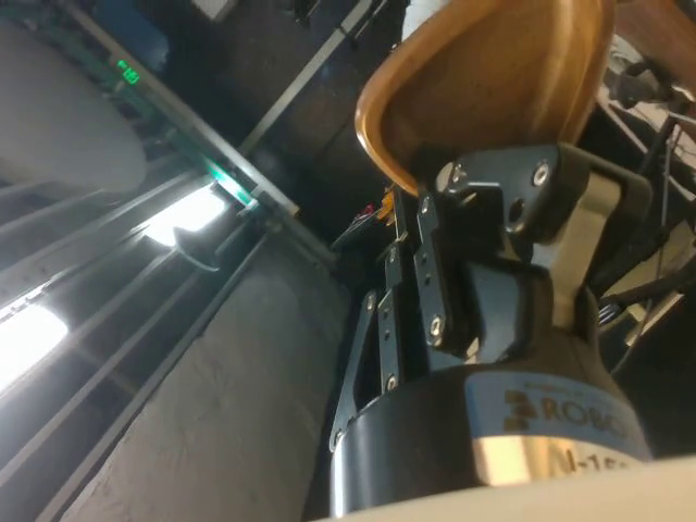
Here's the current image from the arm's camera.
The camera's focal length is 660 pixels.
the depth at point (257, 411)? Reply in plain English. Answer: It's 10.1 ft away.
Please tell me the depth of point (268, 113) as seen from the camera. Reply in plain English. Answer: Approximately 13.4 ft.
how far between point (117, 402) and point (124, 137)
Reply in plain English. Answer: The distance is about 5.4 ft.
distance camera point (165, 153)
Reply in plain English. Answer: Somewhere near 13.0 ft.
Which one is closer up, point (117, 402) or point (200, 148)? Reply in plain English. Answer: Closer: point (117, 402)
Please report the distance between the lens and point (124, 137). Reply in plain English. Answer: About 11.8 ft from the camera.
